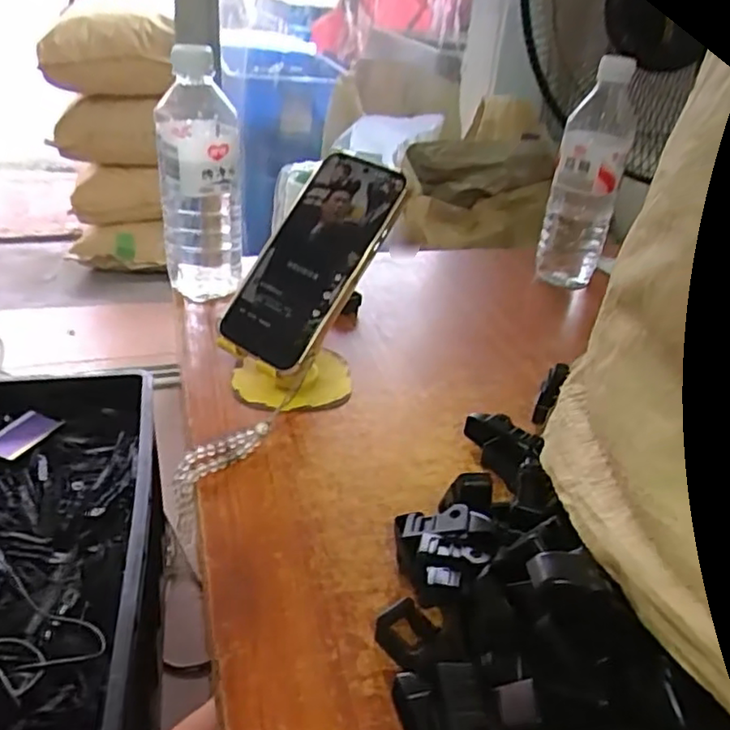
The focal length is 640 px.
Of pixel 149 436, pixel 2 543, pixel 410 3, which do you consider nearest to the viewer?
pixel 2 543

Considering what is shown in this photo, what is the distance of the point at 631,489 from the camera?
285 millimetres

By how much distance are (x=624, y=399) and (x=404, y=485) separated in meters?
0.16

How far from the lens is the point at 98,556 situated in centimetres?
76.4

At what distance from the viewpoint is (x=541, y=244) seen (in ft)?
2.42

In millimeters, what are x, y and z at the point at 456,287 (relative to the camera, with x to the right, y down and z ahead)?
(102, -87, 721)

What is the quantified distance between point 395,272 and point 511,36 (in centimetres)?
96.6

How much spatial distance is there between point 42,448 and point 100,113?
1252 mm

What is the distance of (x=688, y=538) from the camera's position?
25.7cm

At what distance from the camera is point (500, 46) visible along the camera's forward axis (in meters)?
1.46

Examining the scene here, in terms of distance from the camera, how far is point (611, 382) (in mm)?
319

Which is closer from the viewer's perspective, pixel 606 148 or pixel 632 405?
pixel 632 405

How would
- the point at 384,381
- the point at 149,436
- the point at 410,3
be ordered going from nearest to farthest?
the point at 384,381, the point at 149,436, the point at 410,3

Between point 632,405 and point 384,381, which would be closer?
point 632,405

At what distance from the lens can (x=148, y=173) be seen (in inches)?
74.99

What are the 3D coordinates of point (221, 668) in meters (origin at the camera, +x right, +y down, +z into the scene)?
(-0.066, 0.141, 0.299)

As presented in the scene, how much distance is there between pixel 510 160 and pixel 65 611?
91.5 centimetres

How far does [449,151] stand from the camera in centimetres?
105.9

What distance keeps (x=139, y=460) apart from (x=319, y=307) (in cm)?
54.5

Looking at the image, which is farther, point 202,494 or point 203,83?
point 203,83

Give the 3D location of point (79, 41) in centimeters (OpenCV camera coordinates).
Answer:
(-74.2, -84.1, 167.6)

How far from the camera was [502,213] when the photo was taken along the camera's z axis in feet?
3.61
